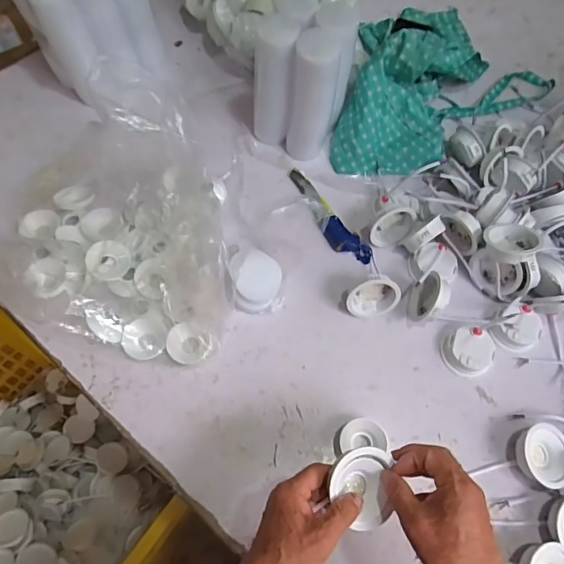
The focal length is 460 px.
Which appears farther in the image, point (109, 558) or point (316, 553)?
point (109, 558)

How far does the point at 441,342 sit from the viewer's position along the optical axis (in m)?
0.646

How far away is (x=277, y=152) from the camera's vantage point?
78.0 centimetres

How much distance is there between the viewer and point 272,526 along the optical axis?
40.0cm

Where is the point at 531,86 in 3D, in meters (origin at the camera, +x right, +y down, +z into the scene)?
(0.469, -0.368, 0.874)

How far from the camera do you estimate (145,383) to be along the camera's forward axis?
23.91 inches

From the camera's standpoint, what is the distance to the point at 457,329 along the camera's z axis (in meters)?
0.646

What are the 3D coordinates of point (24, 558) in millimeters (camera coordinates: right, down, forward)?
(-504, 539, 908)

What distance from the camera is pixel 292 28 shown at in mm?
621

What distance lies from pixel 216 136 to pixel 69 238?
1.046ft

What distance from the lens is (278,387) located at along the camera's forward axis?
0.614 m

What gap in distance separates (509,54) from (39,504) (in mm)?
1367

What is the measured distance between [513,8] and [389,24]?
0.303 meters

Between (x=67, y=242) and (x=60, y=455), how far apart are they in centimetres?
74.5

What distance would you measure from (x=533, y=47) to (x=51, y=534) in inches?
56.04

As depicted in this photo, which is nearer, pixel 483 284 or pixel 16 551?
pixel 483 284

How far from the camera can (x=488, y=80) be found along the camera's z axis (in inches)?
34.12

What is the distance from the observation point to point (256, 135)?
2.570ft

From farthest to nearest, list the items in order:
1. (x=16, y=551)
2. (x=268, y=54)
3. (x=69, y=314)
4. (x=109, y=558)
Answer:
(x=109, y=558) > (x=16, y=551) > (x=268, y=54) > (x=69, y=314)

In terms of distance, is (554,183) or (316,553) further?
(554,183)

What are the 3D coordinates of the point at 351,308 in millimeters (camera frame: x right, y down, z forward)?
(98, 37, 649)

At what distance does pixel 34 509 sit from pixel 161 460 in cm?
66.2

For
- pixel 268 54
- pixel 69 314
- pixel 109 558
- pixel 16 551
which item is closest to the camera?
pixel 69 314
